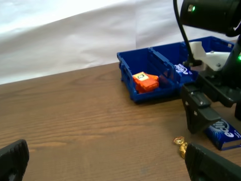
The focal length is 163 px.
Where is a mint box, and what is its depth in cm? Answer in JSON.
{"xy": [223, 134], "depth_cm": 26.5}
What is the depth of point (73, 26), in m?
0.544
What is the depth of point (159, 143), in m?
0.294
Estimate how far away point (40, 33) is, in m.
0.543
